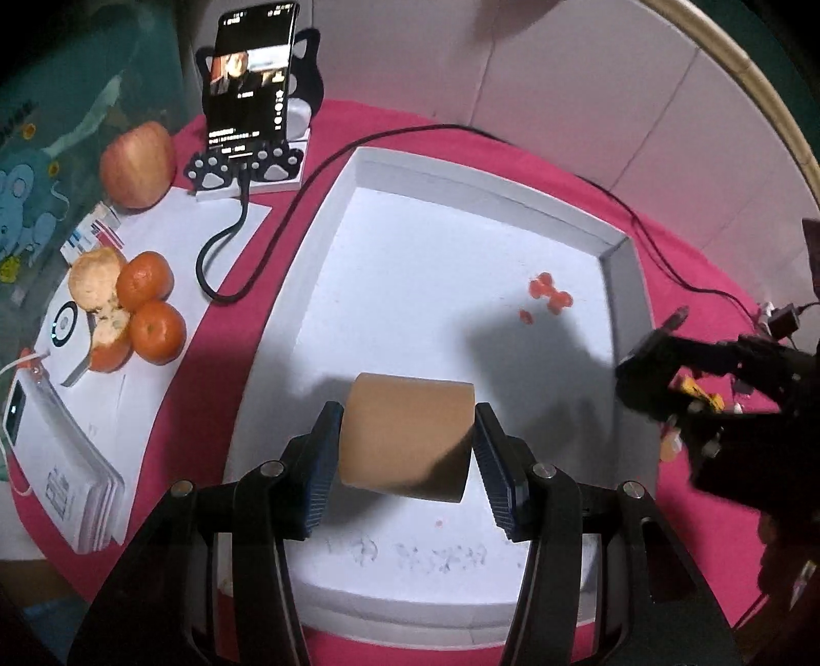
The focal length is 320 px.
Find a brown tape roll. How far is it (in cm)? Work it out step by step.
Position in the image: (408, 438)
Endpoints: (341, 429), (470, 444)
Size in pixels = sqrt((470 - 341)**2 + (444 - 429)**2) = 130 px
Real size ~ 4.6 cm
Distance = focal length * real size / size in pixels = 320 * 4.6 / 130 = 11.3 cm
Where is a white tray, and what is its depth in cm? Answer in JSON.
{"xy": [492, 200], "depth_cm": 23.7}
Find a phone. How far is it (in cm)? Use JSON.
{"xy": [251, 87], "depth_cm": 17.5}
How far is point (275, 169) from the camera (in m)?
0.214
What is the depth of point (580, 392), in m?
0.203
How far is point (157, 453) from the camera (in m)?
0.148
